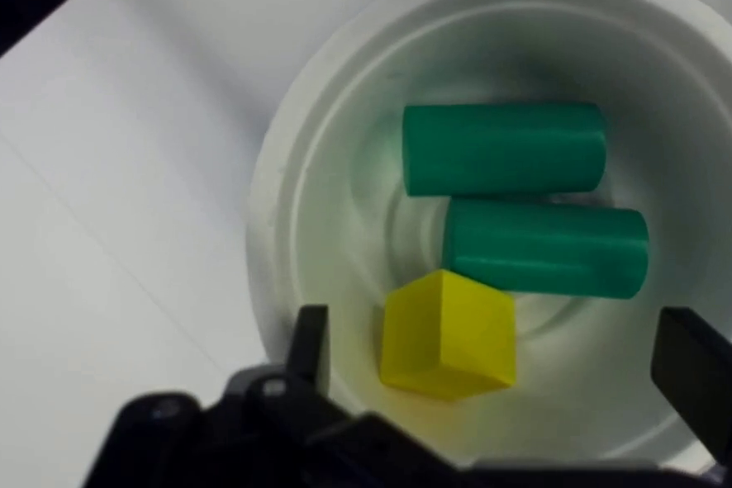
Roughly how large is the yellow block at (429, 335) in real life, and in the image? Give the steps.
Actual size ≈ 4.1 cm
Opposite edges: (382, 335), (515, 335)
Size in pixels = 515 - 382 = 133 px
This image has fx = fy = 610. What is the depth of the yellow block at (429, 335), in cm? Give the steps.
Distance = focal length * actual size / size in pixels = 610 * 4.1 / 133 = 18.8 cm
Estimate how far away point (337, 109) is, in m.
0.17
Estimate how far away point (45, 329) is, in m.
0.22
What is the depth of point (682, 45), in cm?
16.7
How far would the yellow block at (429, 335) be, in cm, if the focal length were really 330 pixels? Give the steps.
Distance = focal length * actual size / size in pixels = 330 * 4.1 / 133 = 10.2 cm
